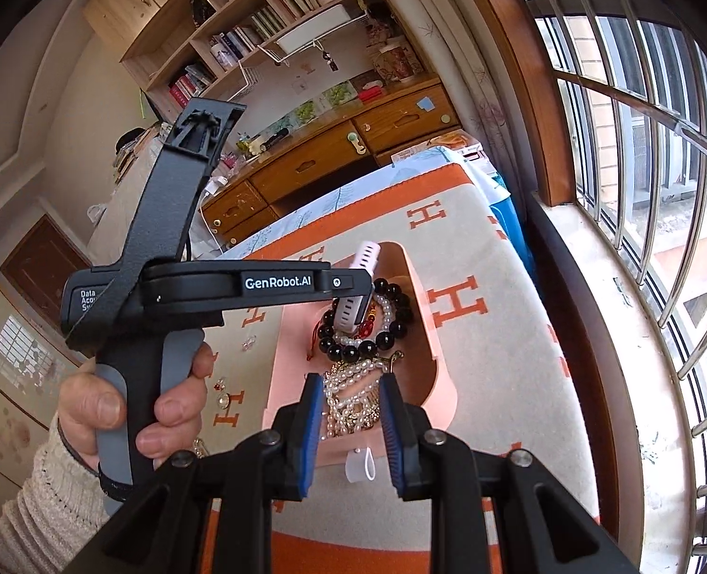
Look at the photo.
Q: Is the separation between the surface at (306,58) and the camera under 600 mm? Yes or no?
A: no
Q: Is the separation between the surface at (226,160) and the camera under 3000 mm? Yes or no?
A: yes
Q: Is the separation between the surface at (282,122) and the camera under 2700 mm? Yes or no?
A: yes
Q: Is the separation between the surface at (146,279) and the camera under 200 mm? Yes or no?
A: yes
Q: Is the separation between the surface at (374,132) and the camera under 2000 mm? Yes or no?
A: yes
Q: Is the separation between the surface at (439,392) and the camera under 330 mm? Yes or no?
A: yes
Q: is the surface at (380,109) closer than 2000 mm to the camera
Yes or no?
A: yes
